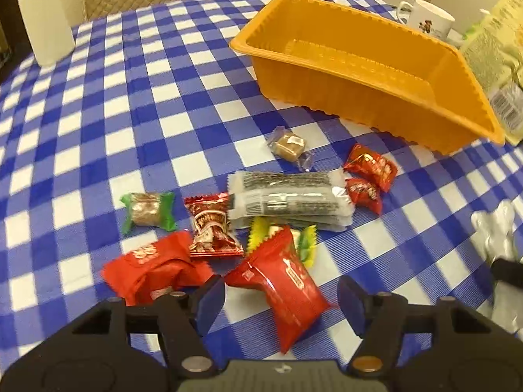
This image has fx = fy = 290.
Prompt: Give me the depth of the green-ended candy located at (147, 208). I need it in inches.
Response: ~7.4 inches

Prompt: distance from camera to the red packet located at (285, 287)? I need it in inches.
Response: ~5.9 inches

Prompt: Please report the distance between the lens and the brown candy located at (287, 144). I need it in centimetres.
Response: ~23.7 centimetres

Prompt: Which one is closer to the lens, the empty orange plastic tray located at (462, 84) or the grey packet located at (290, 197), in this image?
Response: the grey packet

